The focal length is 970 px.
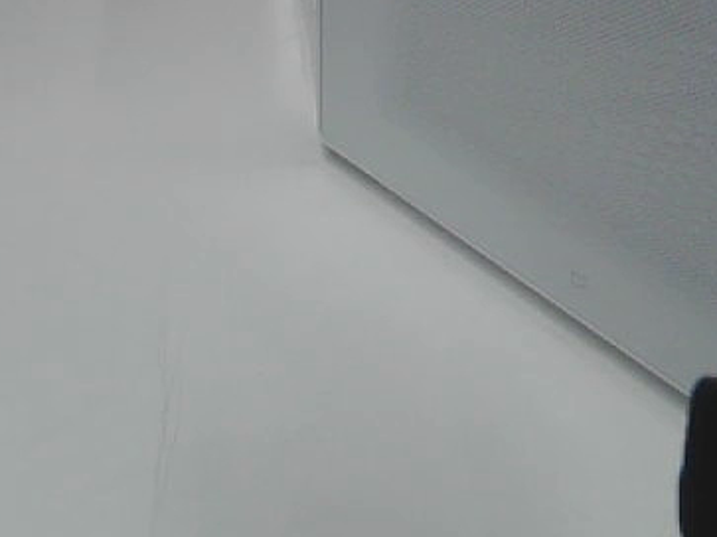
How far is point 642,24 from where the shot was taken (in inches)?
13.93

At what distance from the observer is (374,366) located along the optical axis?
0.47 metres

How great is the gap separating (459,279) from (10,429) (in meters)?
0.23

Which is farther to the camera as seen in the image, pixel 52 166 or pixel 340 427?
pixel 52 166

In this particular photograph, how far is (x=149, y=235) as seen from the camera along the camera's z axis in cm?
51.8

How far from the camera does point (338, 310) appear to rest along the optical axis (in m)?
0.49

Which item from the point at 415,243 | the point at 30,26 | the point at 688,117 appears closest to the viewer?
the point at 688,117

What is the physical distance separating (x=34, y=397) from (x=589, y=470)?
0.825 ft

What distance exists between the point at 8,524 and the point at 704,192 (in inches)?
12.18

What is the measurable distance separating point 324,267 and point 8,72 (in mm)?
263

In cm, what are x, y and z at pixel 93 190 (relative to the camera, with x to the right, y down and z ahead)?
(-14.9, -4.4, 54.0)

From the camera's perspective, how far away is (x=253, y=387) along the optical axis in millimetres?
455

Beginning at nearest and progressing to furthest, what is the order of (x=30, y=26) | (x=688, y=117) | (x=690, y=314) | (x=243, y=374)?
(x=688, y=117)
(x=690, y=314)
(x=243, y=374)
(x=30, y=26)

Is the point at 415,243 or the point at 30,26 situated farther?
the point at 30,26

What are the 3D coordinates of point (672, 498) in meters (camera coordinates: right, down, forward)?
(0.132, 0.096, 0.424)

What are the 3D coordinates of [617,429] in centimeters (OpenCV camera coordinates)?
(11.5, 7.1, 44.5)

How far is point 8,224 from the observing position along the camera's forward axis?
1.714 feet

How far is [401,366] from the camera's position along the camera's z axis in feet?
1.53

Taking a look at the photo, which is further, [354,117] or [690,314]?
[354,117]

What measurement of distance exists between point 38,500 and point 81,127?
245mm

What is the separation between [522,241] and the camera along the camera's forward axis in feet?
1.55

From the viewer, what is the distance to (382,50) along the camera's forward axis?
47.1 cm

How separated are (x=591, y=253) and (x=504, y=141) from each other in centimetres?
6.3
